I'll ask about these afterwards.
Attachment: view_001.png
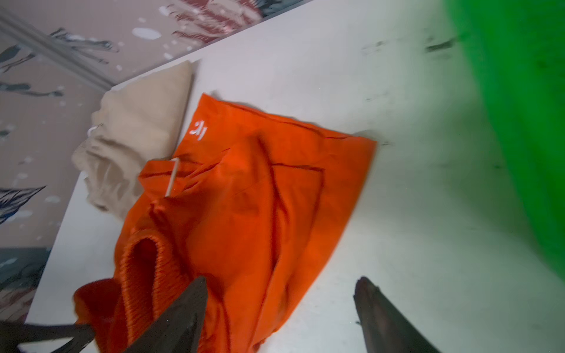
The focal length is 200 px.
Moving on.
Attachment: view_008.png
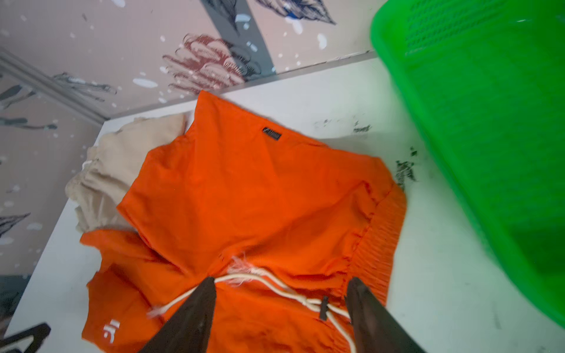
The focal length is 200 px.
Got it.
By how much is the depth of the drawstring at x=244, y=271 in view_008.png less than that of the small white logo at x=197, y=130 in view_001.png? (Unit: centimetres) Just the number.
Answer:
7.5
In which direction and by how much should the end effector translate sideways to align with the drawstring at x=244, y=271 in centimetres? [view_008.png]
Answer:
left 4.9
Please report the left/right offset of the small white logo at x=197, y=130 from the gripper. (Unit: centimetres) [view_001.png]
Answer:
left 14.4
